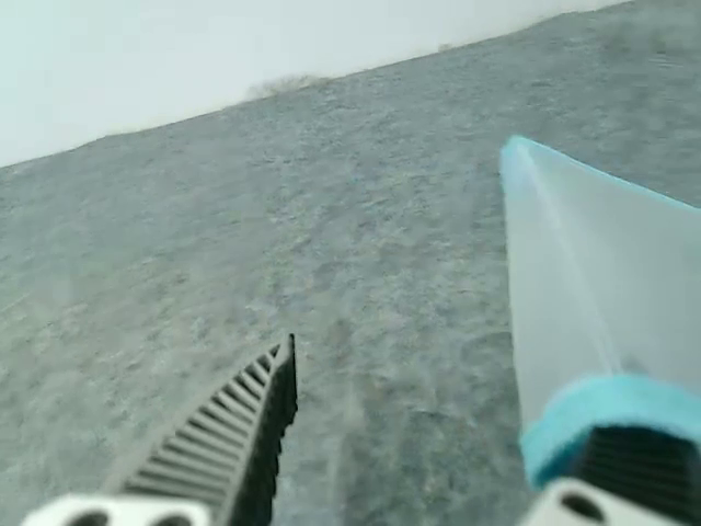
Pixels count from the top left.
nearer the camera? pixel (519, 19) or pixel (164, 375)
pixel (164, 375)

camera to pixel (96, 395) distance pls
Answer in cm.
23.4

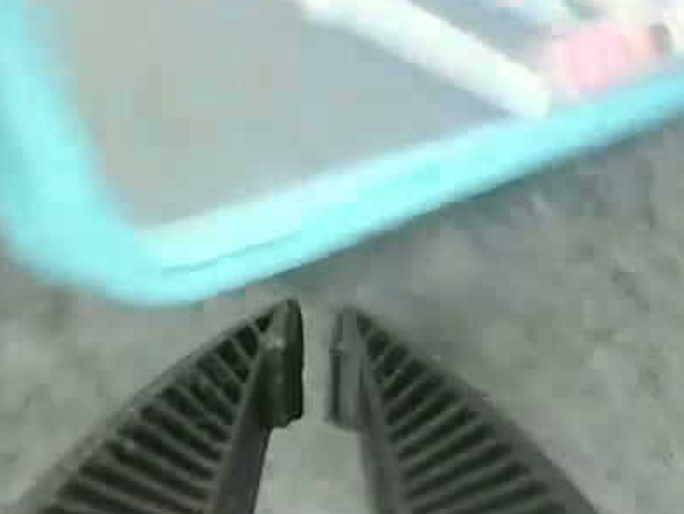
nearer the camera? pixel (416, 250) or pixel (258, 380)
pixel (258, 380)

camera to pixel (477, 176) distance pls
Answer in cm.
20.8

